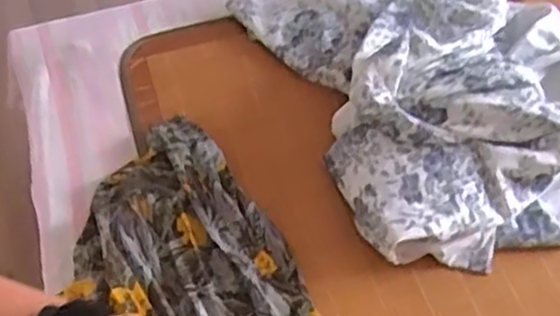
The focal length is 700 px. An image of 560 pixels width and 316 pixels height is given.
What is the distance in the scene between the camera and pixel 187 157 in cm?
109.3

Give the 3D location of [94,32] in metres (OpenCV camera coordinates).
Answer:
(-0.367, -0.247, 1.350)

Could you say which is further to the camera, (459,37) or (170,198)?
(459,37)

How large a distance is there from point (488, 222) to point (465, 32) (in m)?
0.344

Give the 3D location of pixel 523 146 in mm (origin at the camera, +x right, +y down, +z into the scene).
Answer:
(340, -16, 1034)

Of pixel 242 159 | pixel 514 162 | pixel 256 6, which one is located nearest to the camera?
pixel 514 162

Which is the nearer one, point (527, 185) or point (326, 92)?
point (527, 185)

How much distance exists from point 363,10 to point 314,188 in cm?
34.5

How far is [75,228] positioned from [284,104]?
406 mm

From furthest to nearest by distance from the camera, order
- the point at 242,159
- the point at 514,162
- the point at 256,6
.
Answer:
1. the point at 256,6
2. the point at 242,159
3. the point at 514,162

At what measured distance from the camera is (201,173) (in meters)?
1.074

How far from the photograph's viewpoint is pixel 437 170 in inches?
40.00

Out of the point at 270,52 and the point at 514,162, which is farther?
the point at 270,52

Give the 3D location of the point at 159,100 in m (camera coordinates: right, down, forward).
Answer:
(-0.210, -0.099, 1.196)

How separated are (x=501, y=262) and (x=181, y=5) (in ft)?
2.430

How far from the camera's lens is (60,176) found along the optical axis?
109.1 cm

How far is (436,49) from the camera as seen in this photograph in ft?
3.707

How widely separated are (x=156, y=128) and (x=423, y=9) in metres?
0.498

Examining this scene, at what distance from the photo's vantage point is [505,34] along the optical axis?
1.273 m

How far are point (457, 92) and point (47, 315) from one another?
33.76 inches

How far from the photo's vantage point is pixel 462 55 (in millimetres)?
1146

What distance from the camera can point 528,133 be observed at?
1037 mm

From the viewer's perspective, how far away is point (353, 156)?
3.508 ft
